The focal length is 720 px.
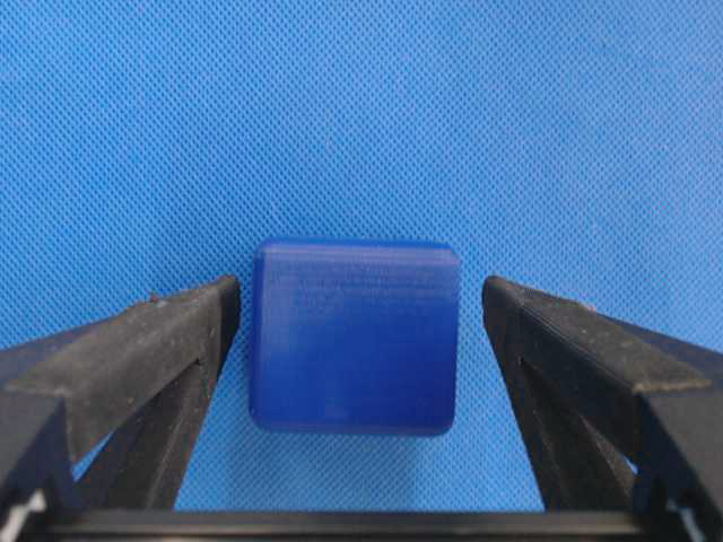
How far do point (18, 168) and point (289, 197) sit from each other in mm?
67

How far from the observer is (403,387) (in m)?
0.137

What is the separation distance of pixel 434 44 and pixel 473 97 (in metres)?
0.016

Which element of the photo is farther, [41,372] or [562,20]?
[562,20]

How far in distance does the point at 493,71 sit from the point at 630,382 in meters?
0.102

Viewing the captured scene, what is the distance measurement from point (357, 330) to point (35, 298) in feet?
0.293

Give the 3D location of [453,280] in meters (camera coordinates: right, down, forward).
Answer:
(0.020, 0.003, 0.137)

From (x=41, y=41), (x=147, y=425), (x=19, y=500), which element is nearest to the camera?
(x=19, y=500)

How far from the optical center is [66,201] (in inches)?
6.95

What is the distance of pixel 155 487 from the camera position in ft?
0.408

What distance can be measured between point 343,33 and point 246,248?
5.8cm

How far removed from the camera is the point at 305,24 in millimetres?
174

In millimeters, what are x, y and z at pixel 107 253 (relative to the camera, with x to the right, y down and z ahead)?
(-60, -3, 177)

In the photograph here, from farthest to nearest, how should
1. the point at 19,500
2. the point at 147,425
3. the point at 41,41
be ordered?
the point at 41,41, the point at 147,425, the point at 19,500

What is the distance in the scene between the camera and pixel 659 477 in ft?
0.289

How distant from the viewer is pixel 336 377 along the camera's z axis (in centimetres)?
13.7

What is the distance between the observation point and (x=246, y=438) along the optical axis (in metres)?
0.180

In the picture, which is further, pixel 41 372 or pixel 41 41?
pixel 41 41

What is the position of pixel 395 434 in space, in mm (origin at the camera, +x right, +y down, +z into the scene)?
(9, 33, 139)

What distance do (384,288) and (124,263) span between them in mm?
74

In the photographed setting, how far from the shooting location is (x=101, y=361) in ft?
0.342

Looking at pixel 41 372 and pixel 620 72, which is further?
pixel 620 72

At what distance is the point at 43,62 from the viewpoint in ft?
0.572
